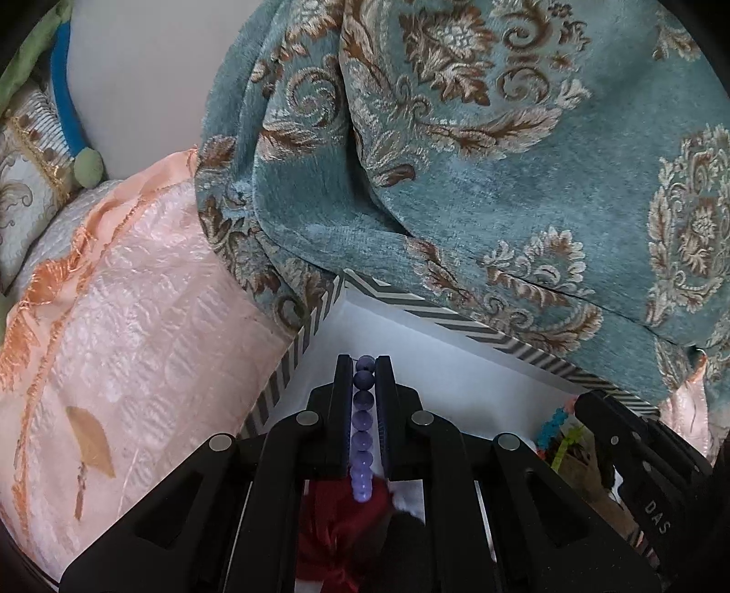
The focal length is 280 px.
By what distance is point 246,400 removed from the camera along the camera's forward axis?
0.15 meters

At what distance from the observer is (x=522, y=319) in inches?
7.48

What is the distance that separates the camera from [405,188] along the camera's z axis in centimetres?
19.0

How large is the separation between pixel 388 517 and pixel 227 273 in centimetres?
20.0

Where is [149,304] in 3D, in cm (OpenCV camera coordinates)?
(-16.9, 0.5, 17.8)

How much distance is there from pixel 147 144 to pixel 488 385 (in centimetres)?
48.7

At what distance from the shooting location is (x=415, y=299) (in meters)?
0.17

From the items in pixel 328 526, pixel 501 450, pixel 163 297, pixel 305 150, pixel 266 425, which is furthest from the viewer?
pixel 163 297

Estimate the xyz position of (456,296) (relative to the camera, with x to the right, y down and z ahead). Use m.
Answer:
(0.069, -0.002, 0.199)

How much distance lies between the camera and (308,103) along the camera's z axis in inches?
5.51

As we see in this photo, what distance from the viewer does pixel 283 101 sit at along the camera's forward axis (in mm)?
135

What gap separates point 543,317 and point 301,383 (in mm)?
184

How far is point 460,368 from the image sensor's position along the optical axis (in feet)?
0.58

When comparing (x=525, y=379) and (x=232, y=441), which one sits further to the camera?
(x=525, y=379)

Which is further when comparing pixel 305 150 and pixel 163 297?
pixel 163 297

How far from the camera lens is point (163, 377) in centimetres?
15.6

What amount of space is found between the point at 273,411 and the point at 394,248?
0.455 ft

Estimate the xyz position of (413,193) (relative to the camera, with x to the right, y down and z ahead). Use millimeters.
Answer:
(38, -77, 193)

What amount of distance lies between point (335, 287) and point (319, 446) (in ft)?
0.35

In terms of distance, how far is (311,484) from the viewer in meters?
0.12

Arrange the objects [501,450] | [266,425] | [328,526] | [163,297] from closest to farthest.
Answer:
1. [501,450]
2. [328,526]
3. [266,425]
4. [163,297]

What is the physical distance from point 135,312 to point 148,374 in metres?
0.05

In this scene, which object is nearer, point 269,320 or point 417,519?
point 417,519
